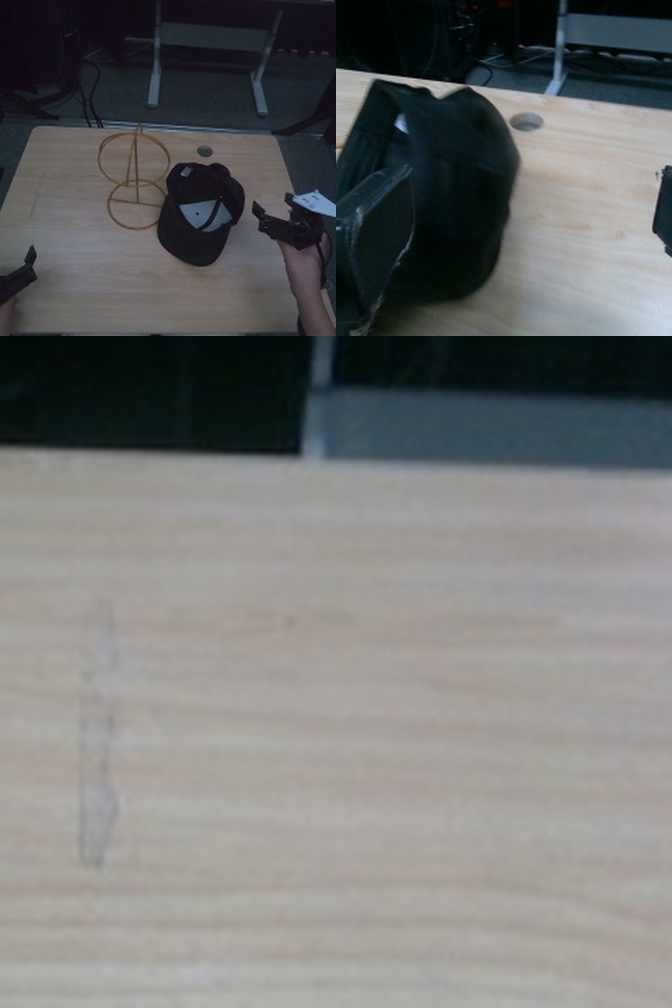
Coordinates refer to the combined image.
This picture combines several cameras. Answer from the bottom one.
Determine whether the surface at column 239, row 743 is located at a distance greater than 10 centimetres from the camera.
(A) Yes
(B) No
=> A
